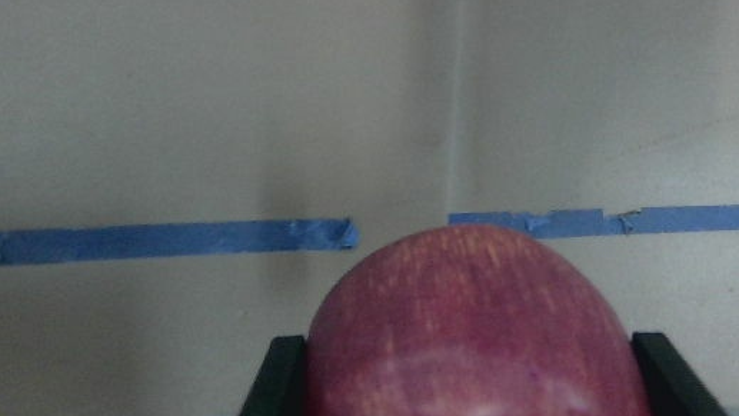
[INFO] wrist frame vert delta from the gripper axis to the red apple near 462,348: up: 1.7 cm
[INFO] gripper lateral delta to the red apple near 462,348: left: 0.3 cm
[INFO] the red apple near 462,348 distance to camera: 12.9 cm
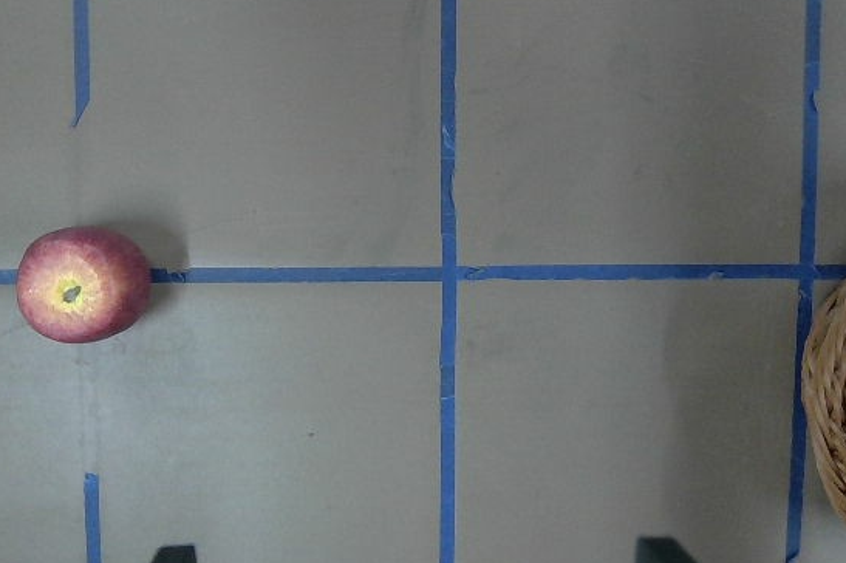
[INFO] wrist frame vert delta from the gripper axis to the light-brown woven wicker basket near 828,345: up: 0.3 cm
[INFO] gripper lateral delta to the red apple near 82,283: left: 17.5 cm
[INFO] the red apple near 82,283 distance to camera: 42.3 cm
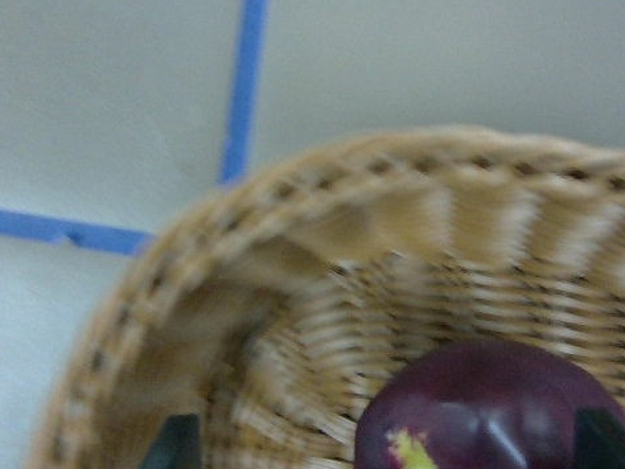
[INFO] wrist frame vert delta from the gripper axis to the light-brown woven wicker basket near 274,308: up: 1.4 cm
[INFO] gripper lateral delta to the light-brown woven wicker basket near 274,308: left: 3.4 cm
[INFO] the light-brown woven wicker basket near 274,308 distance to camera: 21.9 cm
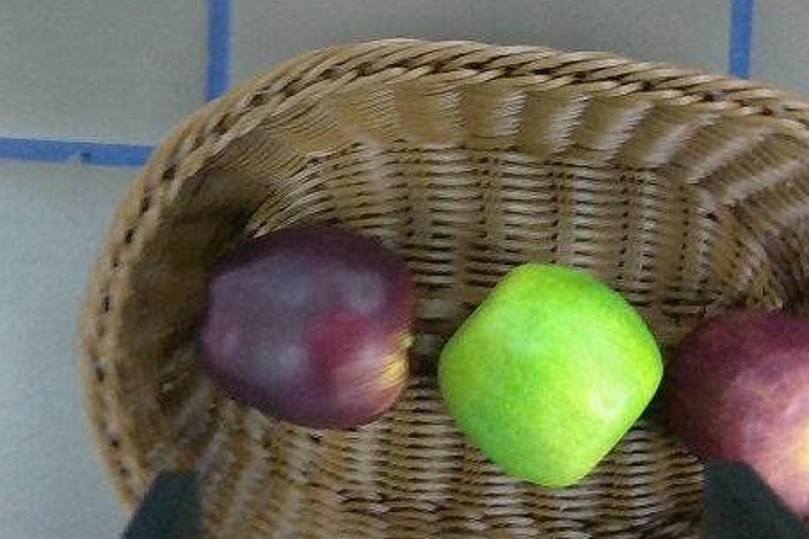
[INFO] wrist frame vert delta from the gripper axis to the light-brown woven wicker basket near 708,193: up: 3.3 cm
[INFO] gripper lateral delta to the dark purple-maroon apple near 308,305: left: 4.0 cm
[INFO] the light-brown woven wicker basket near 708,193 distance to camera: 36.6 cm
